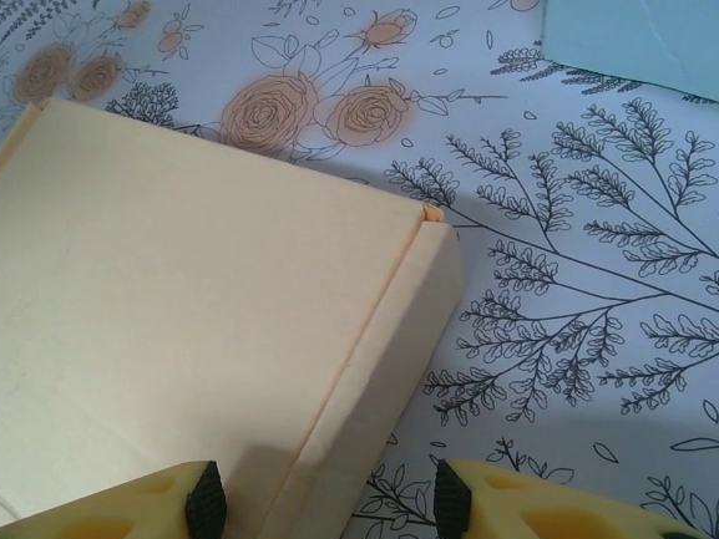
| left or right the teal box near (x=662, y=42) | right |
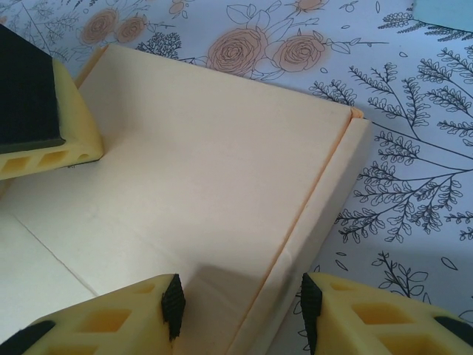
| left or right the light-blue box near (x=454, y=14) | right |
